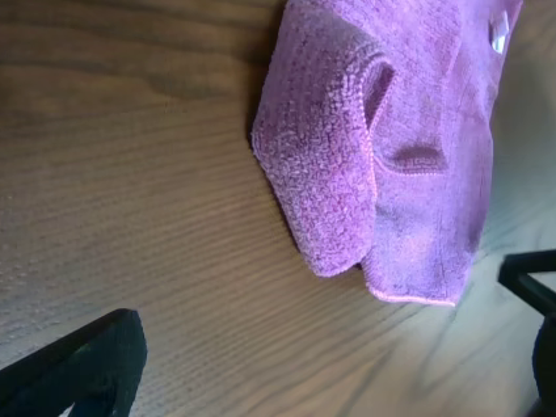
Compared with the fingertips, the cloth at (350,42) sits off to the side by 8mm to the right.
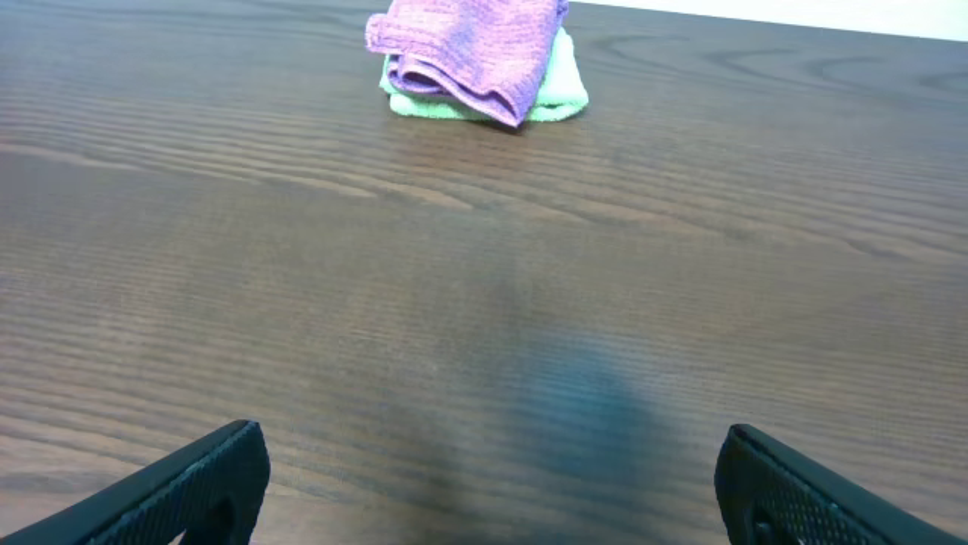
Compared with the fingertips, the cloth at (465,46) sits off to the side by 16mm to the left.
